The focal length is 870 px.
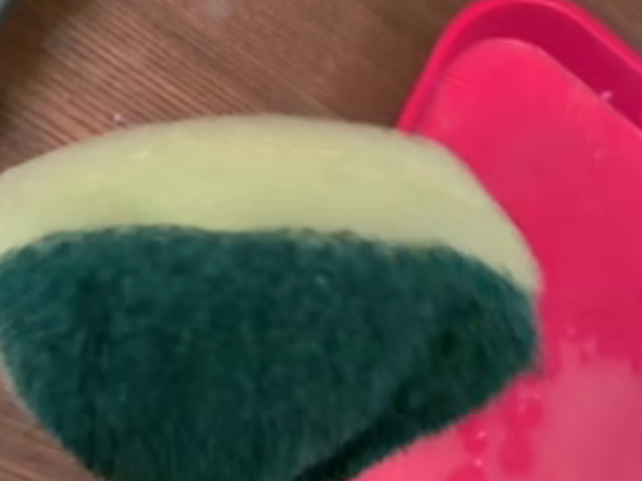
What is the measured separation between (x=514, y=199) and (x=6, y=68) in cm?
18.3

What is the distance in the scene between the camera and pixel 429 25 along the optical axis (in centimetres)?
31.6

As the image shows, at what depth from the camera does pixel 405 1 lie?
312 millimetres

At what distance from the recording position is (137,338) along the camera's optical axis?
0.075 metres

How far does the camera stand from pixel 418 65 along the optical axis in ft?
1.026

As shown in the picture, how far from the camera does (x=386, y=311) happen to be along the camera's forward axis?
0.080 metres

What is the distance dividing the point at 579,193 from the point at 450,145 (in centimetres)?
5.8

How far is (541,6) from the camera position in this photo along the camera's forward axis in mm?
317

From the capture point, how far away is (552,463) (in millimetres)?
326

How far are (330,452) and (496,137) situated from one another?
0.254 m

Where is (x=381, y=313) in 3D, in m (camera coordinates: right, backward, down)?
(0.005, -0.080, 0.007)

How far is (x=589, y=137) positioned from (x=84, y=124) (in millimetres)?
192

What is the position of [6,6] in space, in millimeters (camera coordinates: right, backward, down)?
(-88, -234, -66)

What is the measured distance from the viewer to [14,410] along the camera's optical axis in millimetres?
244

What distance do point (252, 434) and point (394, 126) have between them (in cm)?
23.7

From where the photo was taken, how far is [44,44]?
0.253 meters

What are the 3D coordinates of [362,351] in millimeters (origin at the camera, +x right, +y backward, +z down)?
(3, -80, 10)
